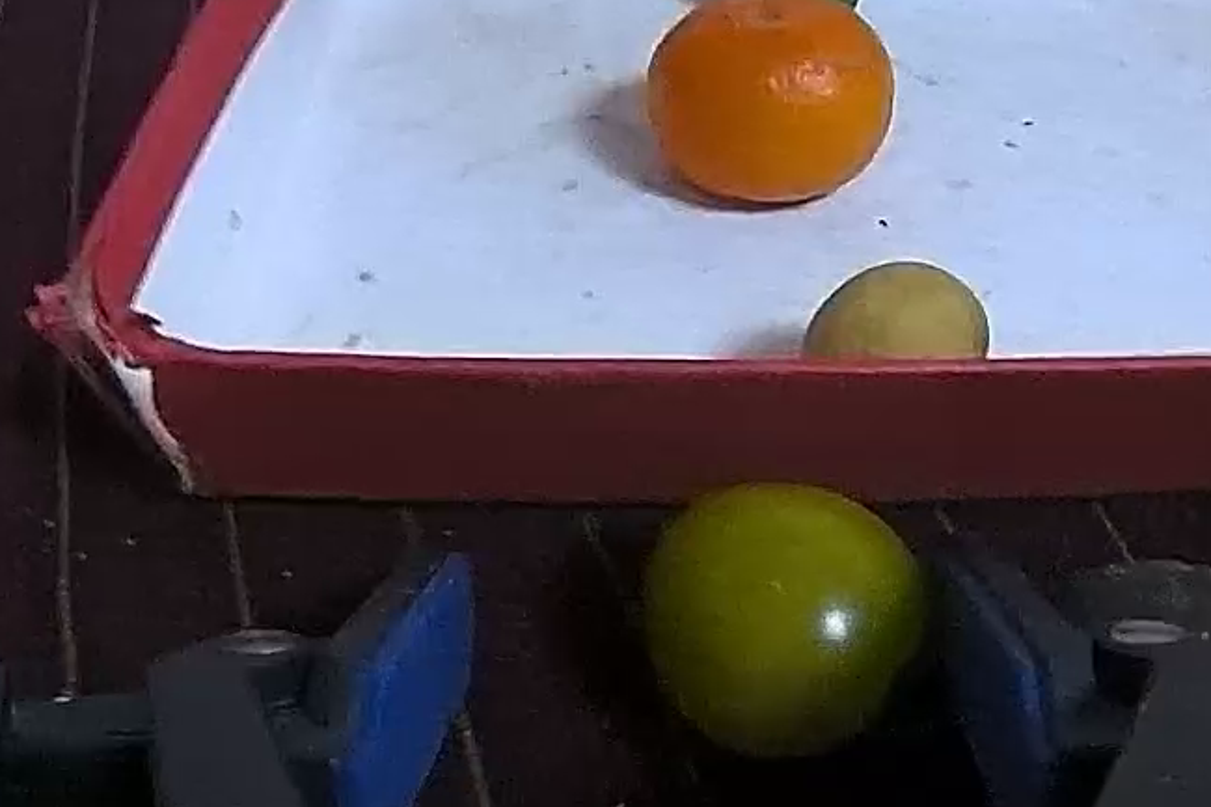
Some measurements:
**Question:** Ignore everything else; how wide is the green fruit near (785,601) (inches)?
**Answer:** about 1.1 in

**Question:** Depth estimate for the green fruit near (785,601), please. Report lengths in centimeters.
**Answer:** about 13.5 cm

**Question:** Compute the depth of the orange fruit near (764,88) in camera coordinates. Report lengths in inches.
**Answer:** about 9.4 in

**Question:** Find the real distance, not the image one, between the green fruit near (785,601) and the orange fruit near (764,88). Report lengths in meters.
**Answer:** about 0.121 m

